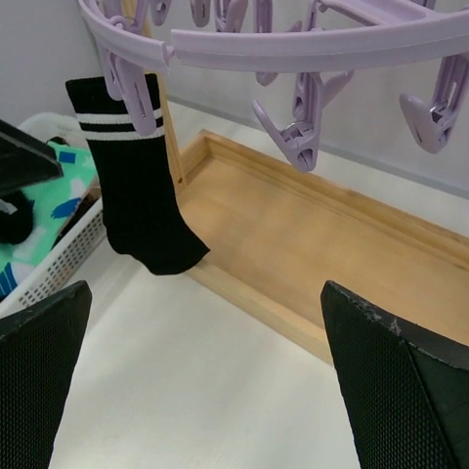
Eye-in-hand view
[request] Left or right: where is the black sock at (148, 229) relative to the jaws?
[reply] left
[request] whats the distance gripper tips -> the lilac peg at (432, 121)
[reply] 15.1 centimeters
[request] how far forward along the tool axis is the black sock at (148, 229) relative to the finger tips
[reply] 20.1 centimeters
